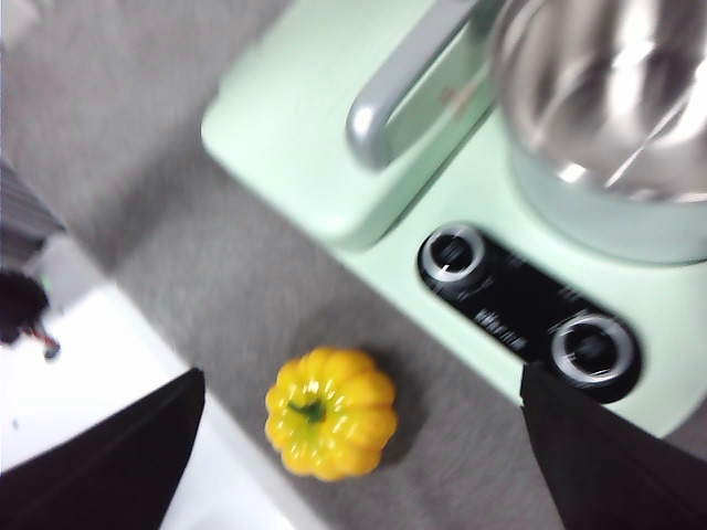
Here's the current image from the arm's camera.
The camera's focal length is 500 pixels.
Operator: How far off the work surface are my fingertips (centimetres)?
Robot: Approximately 22.1 cm
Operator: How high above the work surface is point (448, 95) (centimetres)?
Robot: Approximately 9.2 cm
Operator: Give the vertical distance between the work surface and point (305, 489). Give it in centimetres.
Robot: Approximately 0.0 cm
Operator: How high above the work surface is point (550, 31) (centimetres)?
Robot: Approximately 12.0 cm
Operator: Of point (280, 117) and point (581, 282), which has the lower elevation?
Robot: Point (581, 282)
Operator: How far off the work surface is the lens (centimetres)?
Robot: Approximately 34.1 cm
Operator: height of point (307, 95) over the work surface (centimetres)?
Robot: Approximately 9.2 cm
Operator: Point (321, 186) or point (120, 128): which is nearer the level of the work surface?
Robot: Point (120, 128)
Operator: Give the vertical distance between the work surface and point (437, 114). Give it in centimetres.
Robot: Approximately 9.0 cm
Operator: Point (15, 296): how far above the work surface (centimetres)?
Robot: Approximately 2.9 cm
